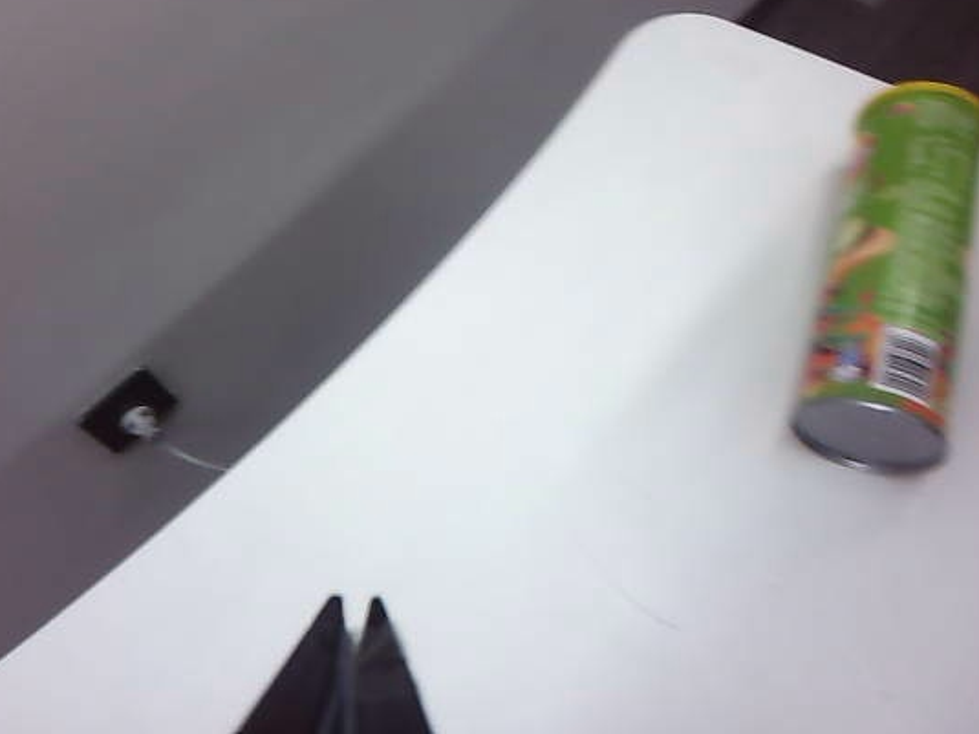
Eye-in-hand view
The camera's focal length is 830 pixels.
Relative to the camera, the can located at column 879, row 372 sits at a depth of 38 cm.
